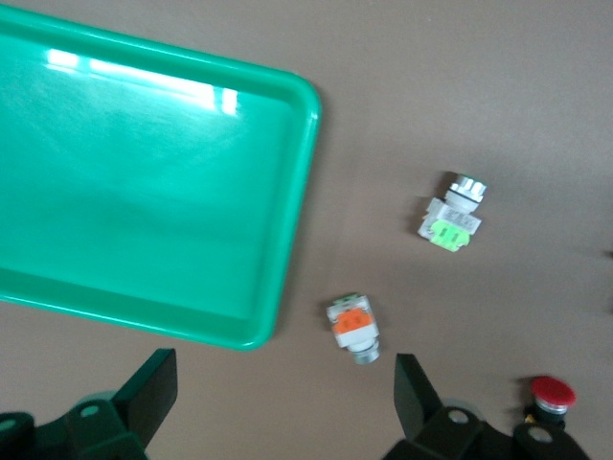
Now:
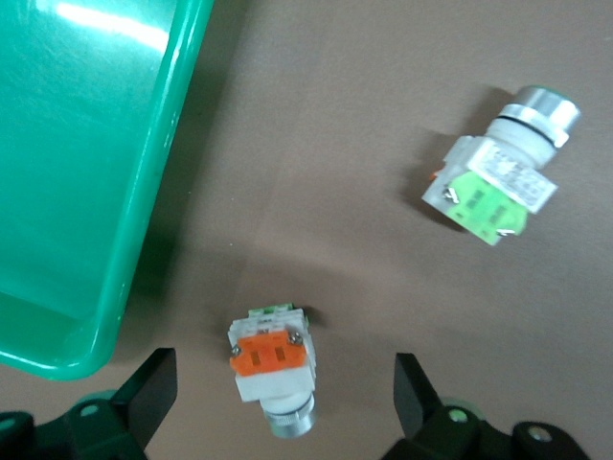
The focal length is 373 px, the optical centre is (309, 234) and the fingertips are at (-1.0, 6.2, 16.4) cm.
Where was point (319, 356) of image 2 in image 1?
[377, 318]
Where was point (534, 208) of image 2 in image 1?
[472, 232]
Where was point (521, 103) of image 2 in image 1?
[458, 183]
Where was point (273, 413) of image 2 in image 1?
[356, 351]
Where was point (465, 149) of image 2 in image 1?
[436, 207]
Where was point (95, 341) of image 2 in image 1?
[263, 328]
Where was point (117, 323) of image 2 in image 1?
[276, 315]
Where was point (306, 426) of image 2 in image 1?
[375, 356]
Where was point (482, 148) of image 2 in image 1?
[442, 209]
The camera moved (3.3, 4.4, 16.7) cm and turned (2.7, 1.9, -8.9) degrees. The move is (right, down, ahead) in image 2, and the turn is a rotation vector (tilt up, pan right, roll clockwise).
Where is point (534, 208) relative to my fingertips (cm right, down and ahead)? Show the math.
Match in image 1: (472, 232)
Lens distortion: small
With the camera's turn undone = (472, 232) rotated by (-2.7, -1.9, 8.9) degrees = (455, 273)
Shift in x = 455 - 534 = -79 px
Pixels from centre = 455 - 309 = 146 px
Depth = (focal length * move right - pixels from centre * move ahead) / shift = (373 * 3.3 - 146 * 16.7) / (-79) = (1230.9 - 2438.2) / (-79) = -1207.3 / (-79) = 15.3 cm
Right of the camera: about 9.4 cm
Down from the camera: about -1.1 cm
From the fingertips = (right, down, depth) - fingertips = (9.4, -1.1, 15.3) - (-1.0, 6.2, 16.4) = (10.4, -7.3, -1.1) cm
Between the fingers? no
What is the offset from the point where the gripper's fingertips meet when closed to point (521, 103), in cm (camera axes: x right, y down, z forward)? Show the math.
Match in image 1: (458, 183)
Lens distortion: small
With the camera's turn undone = (458, 183) rotated by (-2.7, -1.9, 8.9) degrees = (448, 224)
Shift in y = 224 - 103 = 121 px
Pixels from centre = 224 - 234 = -10 px
Depth = (focal length * move down - pixels from centre * move ahead) / shift = (373 * 4.4 - (-10) * 16.7) / 121 = (1641.2 - (-167)) / 121 = 1808.2 / 121 = 14.9 cm
Right of the camera = (x - centre x) * depth / focal length = (521 - 309) * 14.9 / 373 = 8.5 cm
Down from the camera = (y - centre y) * depth / focal length = (103 - 234) * 14.9 / 373 = -5.2 cm
From the fingertips = (right, down, depth) - fingertips = (8.5, -5.2, 14.9) - (-1.0, 6.2, 16.4) = (9.5, -11.4, -1.5) cm
Between the fingers? no
